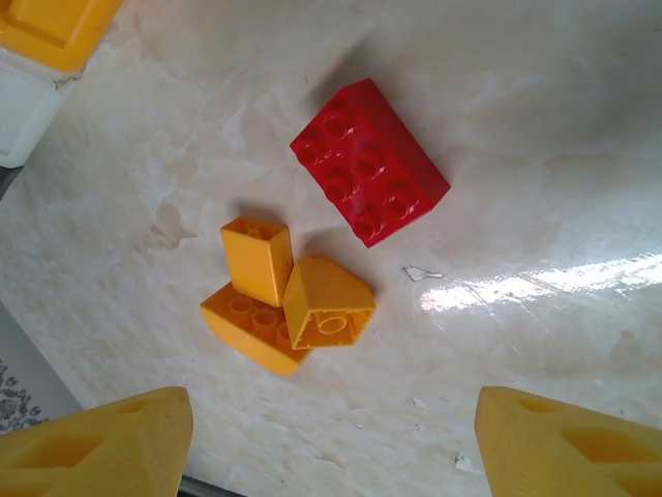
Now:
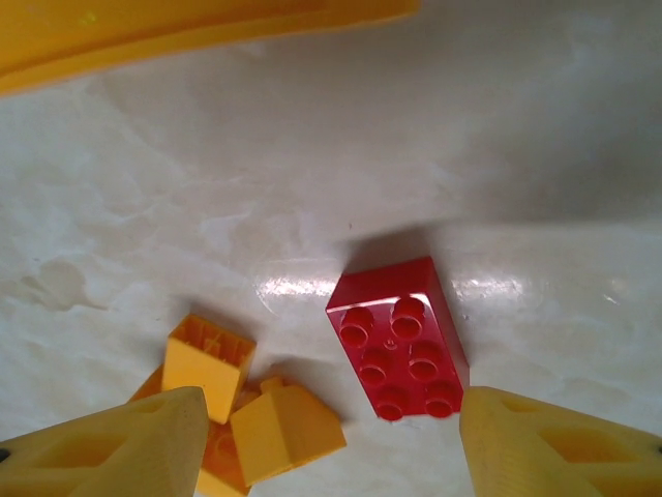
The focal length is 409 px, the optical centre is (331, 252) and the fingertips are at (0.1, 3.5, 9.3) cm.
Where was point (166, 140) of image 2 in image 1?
[185, 70]
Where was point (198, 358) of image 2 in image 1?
[243, 244]
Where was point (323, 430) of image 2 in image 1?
[349, 293]
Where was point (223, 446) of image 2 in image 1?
[281, 329]
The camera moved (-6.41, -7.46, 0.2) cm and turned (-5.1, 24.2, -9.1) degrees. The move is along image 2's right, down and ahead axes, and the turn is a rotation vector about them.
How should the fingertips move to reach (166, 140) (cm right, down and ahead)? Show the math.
In image 1: (185, 70)
Lens distortion: small
Corrected for the turn = (185, 70) rotated by (5.1, -24.2, 9.1) degrees = (-27, -84)
Parallax in y = -84 - 140 = -224 px
Pixels from centre = -84 - 252 = -336 px
Depth = (focal length * move down - pixels from centre * move ahead) / parallax = (409 * (-7.46) - (-336) * 0.2) / (-224) = (-3051.14 - (-67.2)) / (-224) = -2983.94 / (-224) = 13.3 cm
Right of the camera = (x - centre x) * depth / focal length = (166 - 331) * 13.3 / 409 = -5.4 cm
Down from the camera = (y - centre y) * depth / focal length = (140 - 252) * 13.3 / 409 = -3.6 cm
Offset = (right, down, depth) - fingertips = (-5.4, -3.6, 13.3) - (0.1, 3.5, 9.3) = (-5.5, -7.1, 4.0) cm
Is that point where the fingertips would close? no
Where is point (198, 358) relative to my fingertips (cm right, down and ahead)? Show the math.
In image 1: (243, 244)
Lens distortion: small
Corrected for the turn = (243, 244) rotated by (5.1, -24.2, 9.1) degrees = (36, 168)
Parallax in y = 168 - 358 = -190 px
Pixels from centre = 168 - 252 = -84 px
Depth = (focal length * move down - pixels from centre * move ahead) / parallax = (409 * (-7.46) - (-84) * 0.2) / (-190) = (-3051.14 - (-16.8)) / (-190) = -3034.34 / (-190) = 16.0 cm
Right of the camera = (x - centre x) * depth / focal length = (198 - 331) * 16.0 / 409 = -5.2 cm
Down from the camera = (y - centre y) * depth / focal length = (358 - 252) * 16.0 / 409 = 4.1 cm
Offset = (right, down, depth) - fingertips = (-5.2, 4.1, 16.0) - (0.1, 3.5, 9.3) = (-5.3, 0.6, 6.7) cm
Is that point where the fingertips would close? no
